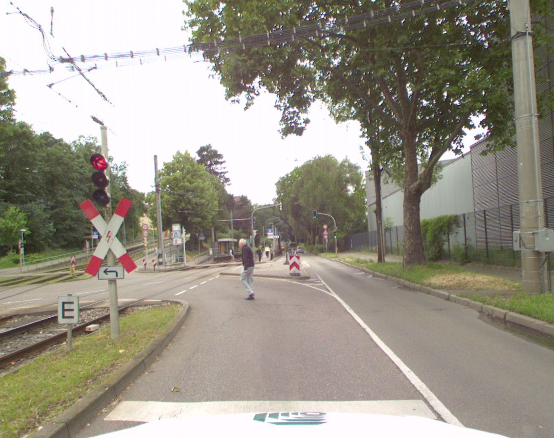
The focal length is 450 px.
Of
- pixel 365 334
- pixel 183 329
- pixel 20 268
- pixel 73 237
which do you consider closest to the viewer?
pixel 365 334

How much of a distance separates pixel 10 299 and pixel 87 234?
213 feet

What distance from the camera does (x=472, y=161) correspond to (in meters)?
28.8

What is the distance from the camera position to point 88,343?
6.98 m

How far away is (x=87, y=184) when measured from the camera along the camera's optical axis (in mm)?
77560

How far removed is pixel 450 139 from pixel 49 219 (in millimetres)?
61837

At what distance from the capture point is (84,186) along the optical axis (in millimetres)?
73733

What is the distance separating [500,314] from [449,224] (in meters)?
16.5

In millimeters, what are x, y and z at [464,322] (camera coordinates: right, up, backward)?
(3766, -2058, -8831)

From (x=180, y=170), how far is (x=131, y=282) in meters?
37.4

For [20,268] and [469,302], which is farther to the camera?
[20,268]

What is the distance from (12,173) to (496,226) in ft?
194

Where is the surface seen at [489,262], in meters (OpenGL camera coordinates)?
(9.65, -1.98, -20.07)

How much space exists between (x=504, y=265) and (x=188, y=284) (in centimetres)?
1360

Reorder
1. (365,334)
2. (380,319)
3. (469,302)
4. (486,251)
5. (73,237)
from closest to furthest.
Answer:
(365,334)
(380,319)
(469,302)
(486,251)
(73,237)

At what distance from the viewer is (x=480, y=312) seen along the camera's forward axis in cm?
1002

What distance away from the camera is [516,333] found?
24.7 ft

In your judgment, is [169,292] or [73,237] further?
[73,237]

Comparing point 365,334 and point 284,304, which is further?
point 284,304

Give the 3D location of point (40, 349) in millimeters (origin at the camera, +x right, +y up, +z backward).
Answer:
(-4191, -2290, -7857)

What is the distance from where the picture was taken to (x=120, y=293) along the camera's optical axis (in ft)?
55.5

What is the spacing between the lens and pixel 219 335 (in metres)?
7.66

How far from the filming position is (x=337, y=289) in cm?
1595
